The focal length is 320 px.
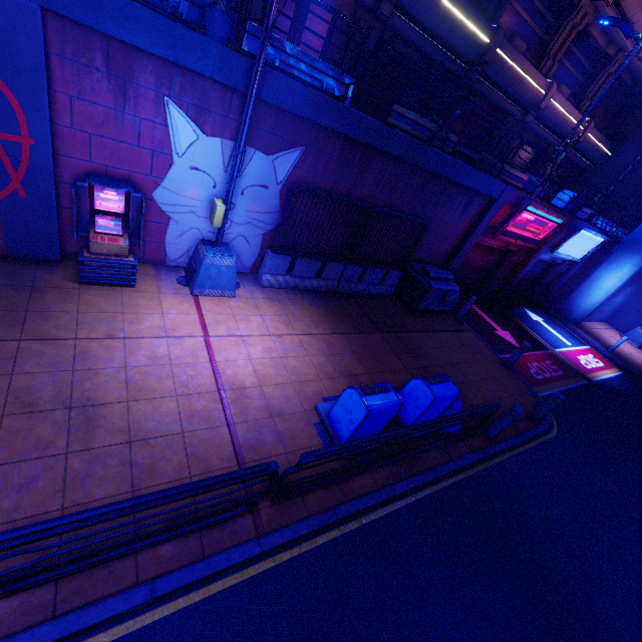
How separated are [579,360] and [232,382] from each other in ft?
53.2

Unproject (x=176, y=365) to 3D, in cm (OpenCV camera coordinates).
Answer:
(-263, 81, 582)

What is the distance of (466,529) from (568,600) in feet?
6.34

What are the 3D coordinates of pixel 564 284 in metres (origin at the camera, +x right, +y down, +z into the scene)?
(14.21, -2.14, 18.75)

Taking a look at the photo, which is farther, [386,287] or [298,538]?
[386,287]

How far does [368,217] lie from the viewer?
9.62 metres

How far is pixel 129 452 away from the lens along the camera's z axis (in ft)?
14.6

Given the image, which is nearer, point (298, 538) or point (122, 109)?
point (298, 538)

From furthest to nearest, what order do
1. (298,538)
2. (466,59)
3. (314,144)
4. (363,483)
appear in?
(466,59), (314,144), (363,483), (298,538)

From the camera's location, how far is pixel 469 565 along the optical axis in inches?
209

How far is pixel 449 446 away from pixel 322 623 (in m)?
4.19

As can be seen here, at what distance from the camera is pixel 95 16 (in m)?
4.64

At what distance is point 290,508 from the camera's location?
4707 mm

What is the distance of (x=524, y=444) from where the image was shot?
836cm

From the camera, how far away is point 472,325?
13109 millimetres

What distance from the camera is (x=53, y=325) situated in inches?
216

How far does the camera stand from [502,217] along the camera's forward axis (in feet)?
40.6

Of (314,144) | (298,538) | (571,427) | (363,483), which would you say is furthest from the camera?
(571,427)

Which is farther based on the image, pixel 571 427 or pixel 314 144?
pixel 571 427

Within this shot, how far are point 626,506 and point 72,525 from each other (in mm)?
11527

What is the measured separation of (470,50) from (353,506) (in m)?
16.4

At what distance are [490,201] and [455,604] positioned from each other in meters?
11.4

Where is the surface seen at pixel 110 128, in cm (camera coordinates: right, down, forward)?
(-378, -346, 577)
